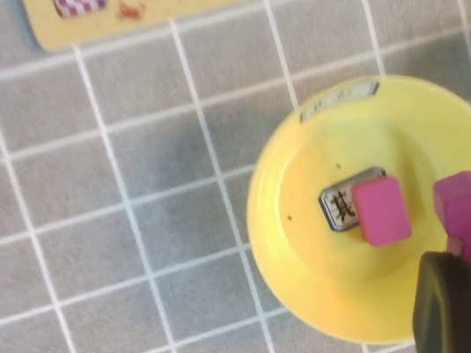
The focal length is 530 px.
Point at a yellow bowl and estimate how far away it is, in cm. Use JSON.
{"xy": [401, 125], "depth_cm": 27.1}
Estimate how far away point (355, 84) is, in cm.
23.2
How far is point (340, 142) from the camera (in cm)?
27.5
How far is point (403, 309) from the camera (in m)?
0.259
